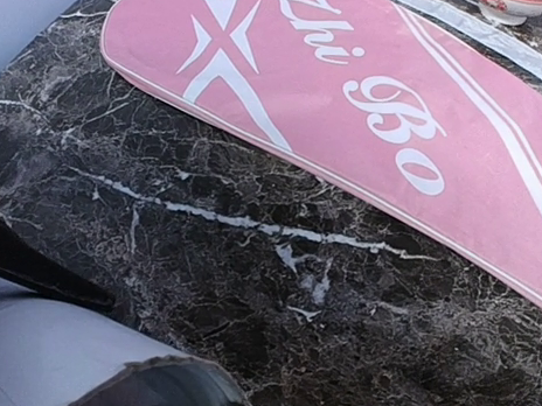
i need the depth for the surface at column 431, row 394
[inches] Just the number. 7.0
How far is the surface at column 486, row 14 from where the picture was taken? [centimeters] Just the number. 31.0
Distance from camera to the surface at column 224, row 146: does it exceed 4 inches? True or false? True.
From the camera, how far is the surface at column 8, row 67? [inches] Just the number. 16.7
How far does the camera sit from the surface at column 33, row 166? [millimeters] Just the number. 313
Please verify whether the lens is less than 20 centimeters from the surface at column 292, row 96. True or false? False.
